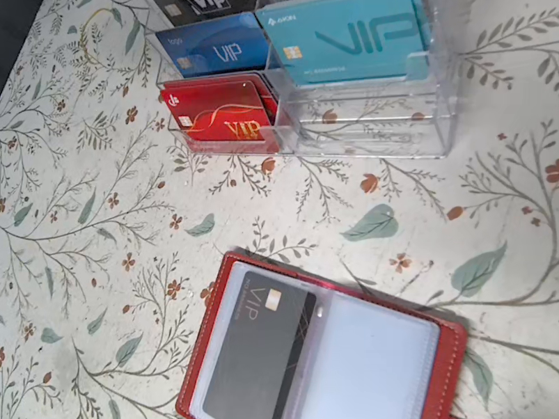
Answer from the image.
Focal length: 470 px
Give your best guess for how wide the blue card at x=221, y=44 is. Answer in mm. 34 mm, roughly.
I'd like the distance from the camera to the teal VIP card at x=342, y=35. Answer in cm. The camera is 25.6 cm from the teal VIP card at x=342, y=35.
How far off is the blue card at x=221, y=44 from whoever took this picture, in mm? 304 mm.
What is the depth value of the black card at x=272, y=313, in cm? Roughly 28.5 cm.
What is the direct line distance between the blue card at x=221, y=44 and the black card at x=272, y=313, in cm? Best guess: 16.3 cm.
